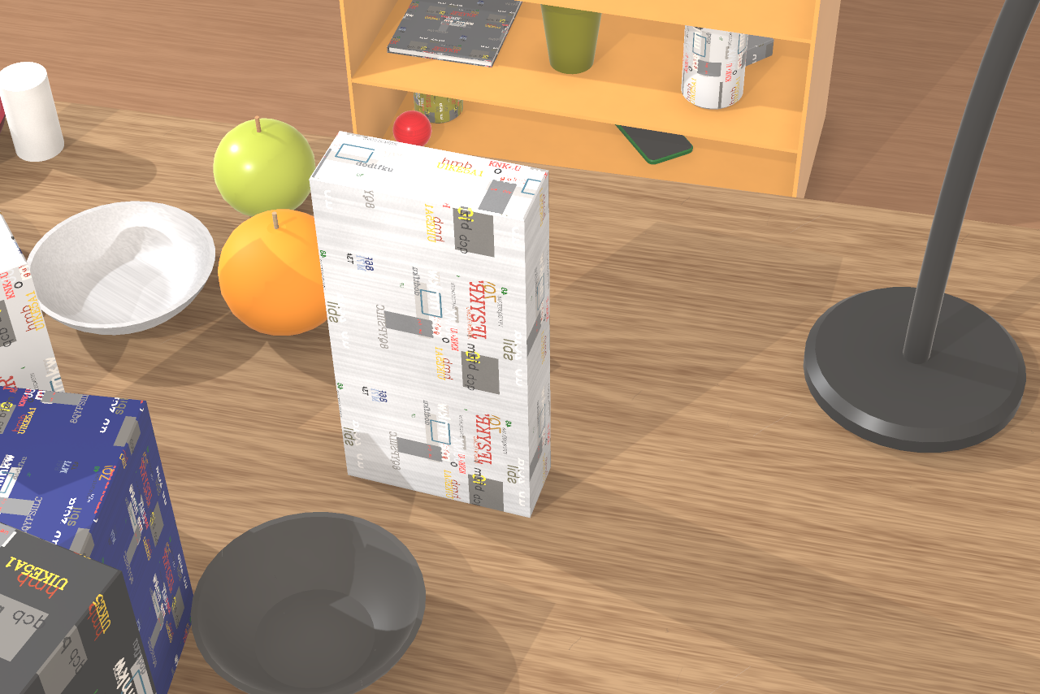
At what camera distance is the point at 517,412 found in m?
0.820

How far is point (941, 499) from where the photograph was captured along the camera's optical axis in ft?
2.877

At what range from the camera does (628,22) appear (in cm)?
241.5

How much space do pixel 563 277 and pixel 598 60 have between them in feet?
4.591

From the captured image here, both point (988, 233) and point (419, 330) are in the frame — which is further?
point (988, 233)

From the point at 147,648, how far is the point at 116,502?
0.090 m

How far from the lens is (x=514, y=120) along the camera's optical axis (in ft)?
8.315

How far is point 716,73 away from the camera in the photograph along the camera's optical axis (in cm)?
222.4

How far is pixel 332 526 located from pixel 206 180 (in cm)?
31.4

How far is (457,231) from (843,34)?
6.717 feet

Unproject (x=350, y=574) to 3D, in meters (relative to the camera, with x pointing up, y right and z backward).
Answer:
(-0.109, -0.081, -0.837)

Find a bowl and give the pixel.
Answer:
(121, 266)

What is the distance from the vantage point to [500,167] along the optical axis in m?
0.759

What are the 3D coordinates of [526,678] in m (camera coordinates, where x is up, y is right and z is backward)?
(-0.153, 0.003, -0.805)

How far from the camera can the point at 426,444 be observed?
0.858 meters

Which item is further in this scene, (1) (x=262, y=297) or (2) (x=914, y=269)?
(2) (x=914, y=269)

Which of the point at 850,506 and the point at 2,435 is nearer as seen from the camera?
the point at 2,435

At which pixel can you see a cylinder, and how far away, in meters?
(31, 111), 1.056 meters

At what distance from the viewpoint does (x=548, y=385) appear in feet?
2.783
